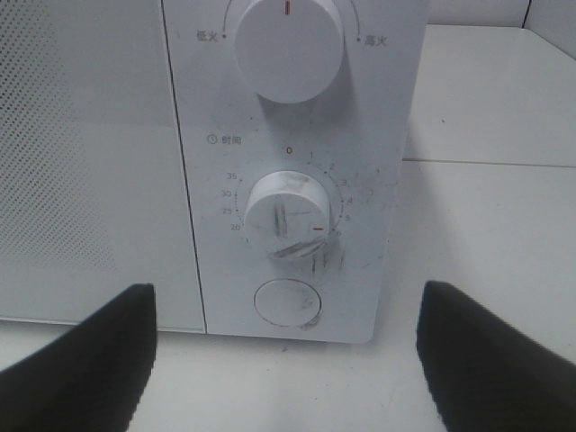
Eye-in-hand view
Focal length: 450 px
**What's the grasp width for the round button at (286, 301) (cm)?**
3.5 cm.

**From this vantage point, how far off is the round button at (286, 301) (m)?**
0.239 m.

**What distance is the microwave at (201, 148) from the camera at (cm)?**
19.3 cm.

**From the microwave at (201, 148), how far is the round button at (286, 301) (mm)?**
96 mm.

